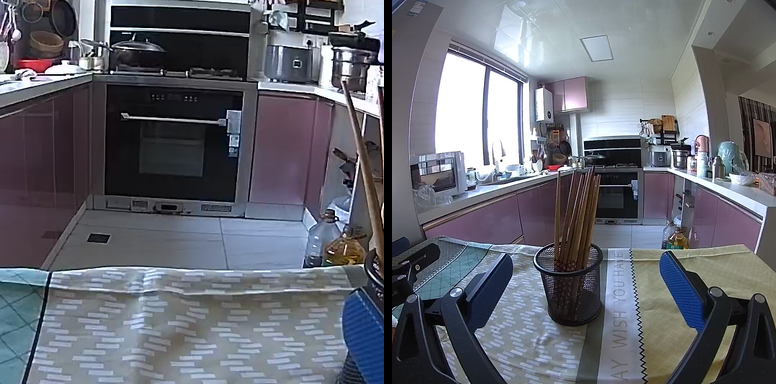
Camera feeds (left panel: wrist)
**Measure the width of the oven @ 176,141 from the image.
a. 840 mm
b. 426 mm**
a. 840 mm

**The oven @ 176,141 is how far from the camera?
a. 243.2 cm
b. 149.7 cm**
a. 243.2 cm

